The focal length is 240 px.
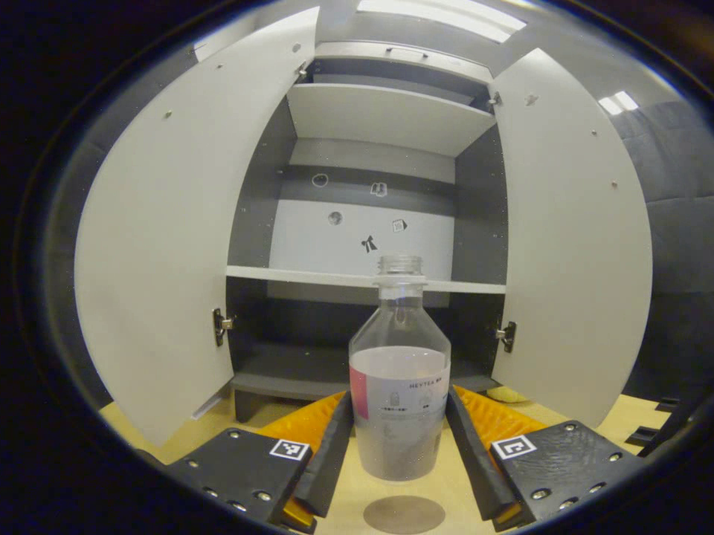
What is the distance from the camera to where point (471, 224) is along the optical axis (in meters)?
0.55

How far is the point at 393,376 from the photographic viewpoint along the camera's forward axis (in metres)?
0.10

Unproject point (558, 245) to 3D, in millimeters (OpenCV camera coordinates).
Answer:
(295, -40, 257)

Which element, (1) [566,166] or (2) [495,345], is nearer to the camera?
(1) [566,166]

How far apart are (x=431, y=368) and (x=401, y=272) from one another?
0.06 metres

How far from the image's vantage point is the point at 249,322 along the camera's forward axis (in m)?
0.46

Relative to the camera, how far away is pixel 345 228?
2.129 ft

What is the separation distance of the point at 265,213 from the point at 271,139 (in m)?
0.20

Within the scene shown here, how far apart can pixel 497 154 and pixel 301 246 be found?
1.855ft

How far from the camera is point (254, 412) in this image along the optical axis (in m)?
0.39

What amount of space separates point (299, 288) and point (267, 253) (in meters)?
0.14

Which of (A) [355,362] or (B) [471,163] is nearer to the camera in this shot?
(A) [355,362]

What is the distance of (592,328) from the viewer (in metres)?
0.18

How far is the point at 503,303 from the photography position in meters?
0.38

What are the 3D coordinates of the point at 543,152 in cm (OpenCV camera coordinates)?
(31.1, -23.5, 27.1)

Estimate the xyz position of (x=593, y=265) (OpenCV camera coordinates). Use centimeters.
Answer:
(29.8, -0.5, 19.0)

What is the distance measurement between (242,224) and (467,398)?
0.45 metres

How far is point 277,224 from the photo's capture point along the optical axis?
0.63 m

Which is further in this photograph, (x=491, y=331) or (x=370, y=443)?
(x=491, y=331)

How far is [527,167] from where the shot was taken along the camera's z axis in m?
0.32

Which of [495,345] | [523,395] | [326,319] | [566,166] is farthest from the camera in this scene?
[326,319]

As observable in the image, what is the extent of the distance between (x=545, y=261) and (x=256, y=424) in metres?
0.63

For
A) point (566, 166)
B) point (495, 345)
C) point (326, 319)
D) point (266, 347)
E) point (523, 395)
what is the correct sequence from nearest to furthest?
1. point (566, 166)
2. point (523, 395)
3. point (495, 345)
4. point (266, 347)
5. point (326, 319)
